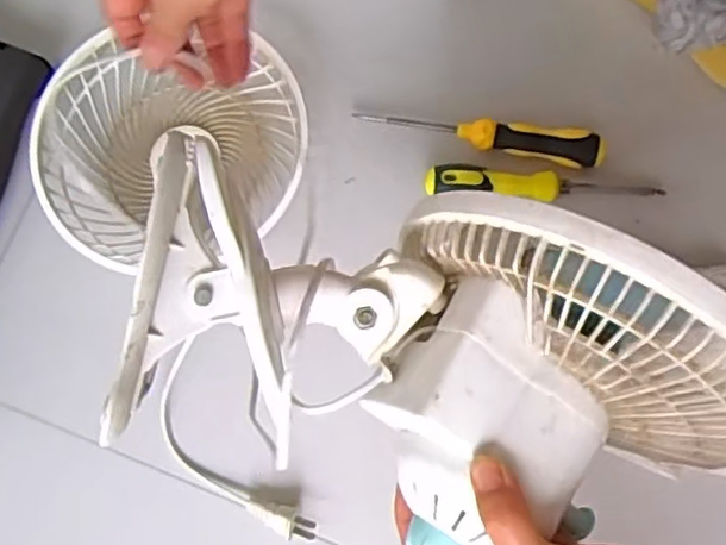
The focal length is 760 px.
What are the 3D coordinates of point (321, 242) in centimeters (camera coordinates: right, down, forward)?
(-3.5, -2.6, 63.6)

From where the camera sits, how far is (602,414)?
0.35 metres

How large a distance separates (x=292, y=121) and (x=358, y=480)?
0.29 m

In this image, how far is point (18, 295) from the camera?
641mm

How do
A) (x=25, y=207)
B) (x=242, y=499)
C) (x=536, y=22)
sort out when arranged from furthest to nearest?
(x=536, y=22), (x=25, y=207), (x=242, y=499)

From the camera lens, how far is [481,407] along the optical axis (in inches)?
13.05

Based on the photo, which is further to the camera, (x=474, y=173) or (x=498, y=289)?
(x=474, y=173)

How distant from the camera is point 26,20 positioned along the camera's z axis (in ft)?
2.97

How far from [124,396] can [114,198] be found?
0.34m

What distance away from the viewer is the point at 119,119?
628 millimetres

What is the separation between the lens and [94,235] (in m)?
0.59

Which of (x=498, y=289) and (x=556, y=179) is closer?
(x=498, y=289)

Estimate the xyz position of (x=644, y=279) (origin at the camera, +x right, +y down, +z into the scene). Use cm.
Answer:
(11.1, 0.3, 29.7)

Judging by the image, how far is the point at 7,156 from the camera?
0.61 m

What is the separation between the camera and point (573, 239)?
304 millimetres

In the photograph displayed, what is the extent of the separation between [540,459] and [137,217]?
40.1cm

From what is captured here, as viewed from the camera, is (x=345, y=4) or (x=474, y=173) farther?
(x=345, y=4)

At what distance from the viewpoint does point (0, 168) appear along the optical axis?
60.5 centimetres

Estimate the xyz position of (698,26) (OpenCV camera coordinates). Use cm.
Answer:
(25.4, -18.6, 57.3)

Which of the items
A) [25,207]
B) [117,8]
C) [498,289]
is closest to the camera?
[498,289]

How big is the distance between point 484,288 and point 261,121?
1.124 ft

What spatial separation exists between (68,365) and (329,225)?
271 mm

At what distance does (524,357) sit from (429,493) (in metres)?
0.07
